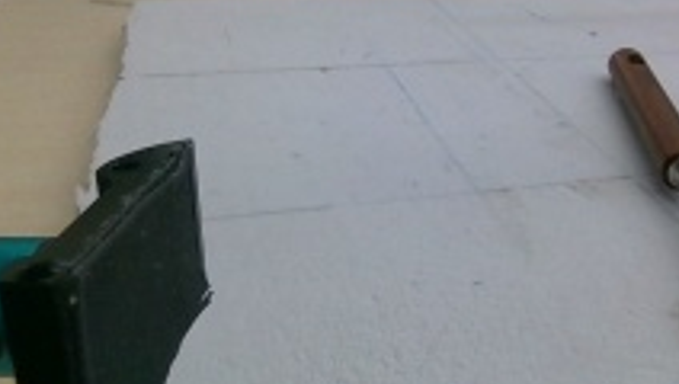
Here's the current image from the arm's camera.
The spot at pixel [62, 331] and the spot at pixel [514, 232]: which is further from the camera?

spot at pixel [514, 232]

If I'm looking through this camera, how far away is the spot at pixel [20, 289]? [centimetres] Number only.

6.6

How far is the spot at pixel [49, 123] from me, looking through this camera? [centimetres] Number only.

34.6

does the spot at pixel [241, 337] exceed 12 centimetres in distance from the camera

yep

How far is the spot at pixel [113, 244] from me, looking through this camera? [centimetres] Number only.

7.4

